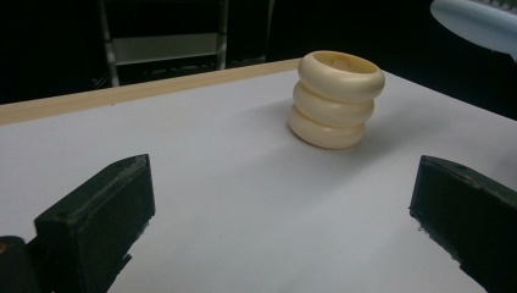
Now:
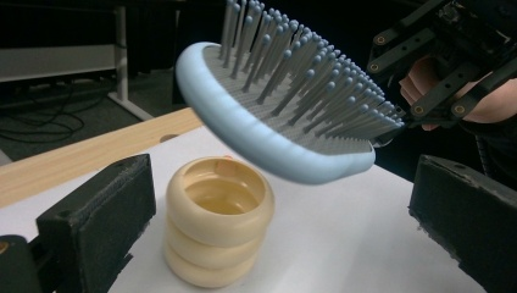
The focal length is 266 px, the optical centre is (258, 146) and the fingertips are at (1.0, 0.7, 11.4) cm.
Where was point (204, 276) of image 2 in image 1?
[310, 128]
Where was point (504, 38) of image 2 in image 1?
out of view
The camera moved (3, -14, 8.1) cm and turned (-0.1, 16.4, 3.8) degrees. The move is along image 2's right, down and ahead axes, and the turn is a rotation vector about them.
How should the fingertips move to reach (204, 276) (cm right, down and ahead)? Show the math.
Match in image 1: (310, 128)
Lens distortion: small
With the camera's turn undone = (310, 128) rotated by (0.1, -16.4, -3.8) degrees = (232, 127)
Disparity in y = 127 - 276 = -149 px
Pixels from centre = 127 - 146 = -19 px
Depth = (focal length * move down - pixels from centre * move ahead) / disparity = (266 * (-14) - (-19) * 8.1) / (-149) = (-3724 - (-153.9)) / (-149) = -3570.1 / (-149) = 24.0 cm
Right of the camera = (x - centre x) * depth / focal length = (204 - 258) * 24.0 / 266 = -4.9 cm
Down from the camera = (y - centre y) * depth / focal length = (276 - 146) * 24.0 / 266 = 11.7 cm
From the fingertips = (right, down, depth) - fingertips = (-4.9, 11.7, 24.0) - (1.0, 0.7, 11.4) = (-5.9, 11.0, 12.6) cm
Between the fingers? no
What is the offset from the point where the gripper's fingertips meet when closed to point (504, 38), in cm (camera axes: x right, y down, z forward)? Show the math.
Match in image 1: out of view, so can't triangulate
Estimated depth ~ 15.8 cm
Right of the camera = (x - centre x) * depth / focal length = (504 - 258) * 15.8 / 266 = 14.6 cm
Down from the camera = (y - centre y) * depth / focal length = (38 - 146) * 15.8 / 266 = -6.4 cm
From the fingertips = (right, down, depth) - fingertips = (14.6, -6.4, 15.8) - (1.0, 0.7, 11.4) = (13.6, -7.1, 4.4) cm
Between the fingers? no
